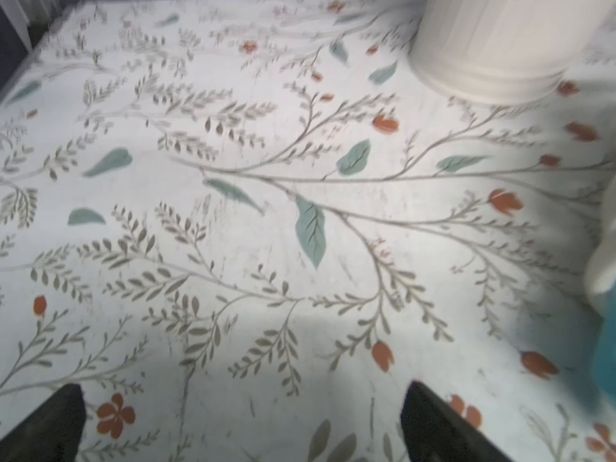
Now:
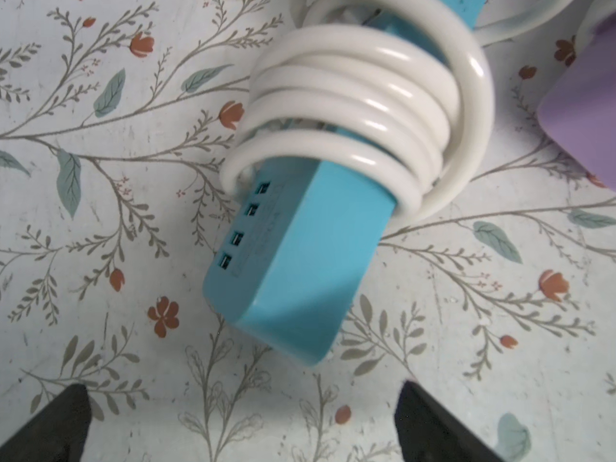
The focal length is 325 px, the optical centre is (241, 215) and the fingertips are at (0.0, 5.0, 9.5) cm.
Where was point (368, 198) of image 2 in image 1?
out of view
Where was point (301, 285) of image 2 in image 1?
out of view
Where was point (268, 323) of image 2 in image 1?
out of view
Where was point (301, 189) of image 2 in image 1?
out of view
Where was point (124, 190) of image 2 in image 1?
[382, 251]
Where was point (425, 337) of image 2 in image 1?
out of view
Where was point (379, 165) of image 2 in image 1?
out of view
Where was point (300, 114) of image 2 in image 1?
out of view
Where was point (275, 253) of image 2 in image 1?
out of view
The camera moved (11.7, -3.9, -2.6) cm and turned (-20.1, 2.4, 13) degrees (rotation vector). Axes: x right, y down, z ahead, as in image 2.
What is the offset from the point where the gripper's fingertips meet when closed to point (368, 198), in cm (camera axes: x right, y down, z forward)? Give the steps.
Match in image 1: out of view, so can't triangulate
Estimated depth ≈ 9.7 cm
Right of the camera = (x - centre x) × depth / focal length = (368 - 241) × 9.7 / 325 = 3.8 cm
Down from the camera = (y - centre y) × depth / focal length = (198 - 215) × 9.7 / 325 = -0.5 cm
From the fingertips = (right, down, depth) - fingertips = (3.8, -0.5, 9.7) - (0.0, 5.0, 9.5) = (3.8, -5.5, 0.2) cm
Between the fingers? no
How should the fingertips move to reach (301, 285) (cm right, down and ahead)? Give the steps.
Match in image 1: out of view, so can't triangulate
Estimated depth ≈ 9.2 cm
Right of the camera = (x - centre x) × depth / focal length = (301 - 241) × 9.2 / 325 = 1.7 cm
Down from the camera = (y - centre y) × depth / focal length = (285 - 215) × 9.2 / 325 = 2.0 cm
From the fingertips = (right, down, depth) - fingertips = (1.7, 2.0, 9.2) - (0.0, 5.0, 9.5) = (1.7, -3.0, -0.3) cm
Between the fingers? no
